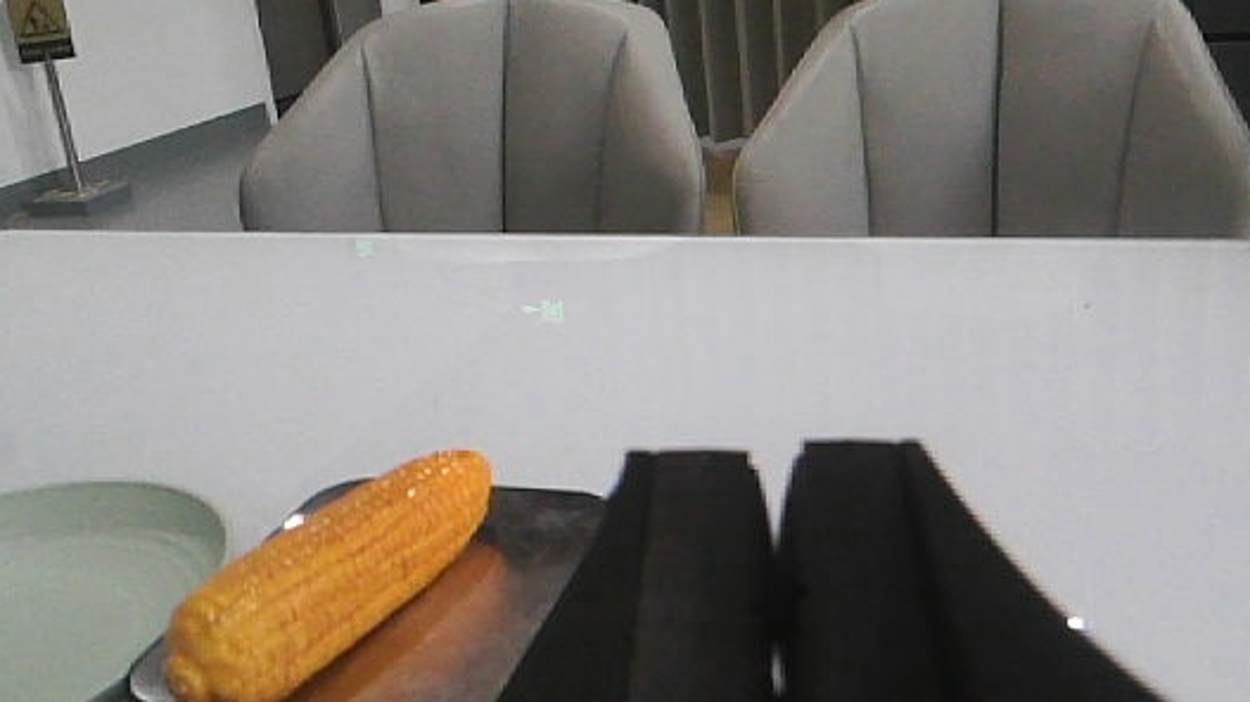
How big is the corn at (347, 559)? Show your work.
Physical size ≈ 13.1 cm
Edges: (173, 694), (482, 457)
Apparent size = sqrt((482 - 173)^2 + (694 - 457)^2) = 389 px
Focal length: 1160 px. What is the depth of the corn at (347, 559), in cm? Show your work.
Depth = focal length * physical size / apparent size = 1160 * 13.1 / 389 = 39.1 cm
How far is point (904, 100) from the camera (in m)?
1.18
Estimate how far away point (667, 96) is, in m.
1.18
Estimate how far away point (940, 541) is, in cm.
9.7
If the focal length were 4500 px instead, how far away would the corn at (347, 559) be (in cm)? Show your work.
Depth = focal length * physical size / apparent size = 4500 * 13.1 / 389 = 151.5 cm
